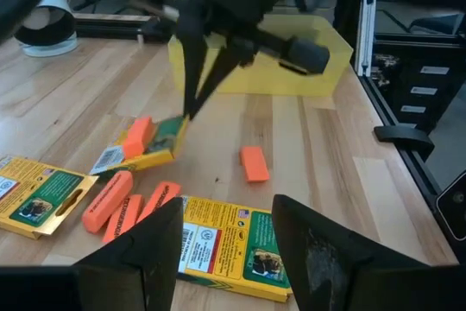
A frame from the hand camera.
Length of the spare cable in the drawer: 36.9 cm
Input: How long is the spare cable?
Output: The spare cable is 36.9 cm long.
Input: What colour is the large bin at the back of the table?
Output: Pale yellow
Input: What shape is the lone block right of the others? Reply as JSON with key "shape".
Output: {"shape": "rectangular"}
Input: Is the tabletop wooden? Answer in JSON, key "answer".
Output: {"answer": "yes"}
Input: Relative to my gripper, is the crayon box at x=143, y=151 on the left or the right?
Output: left
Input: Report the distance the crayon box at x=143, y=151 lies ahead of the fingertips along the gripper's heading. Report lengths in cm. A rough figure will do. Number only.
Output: 16
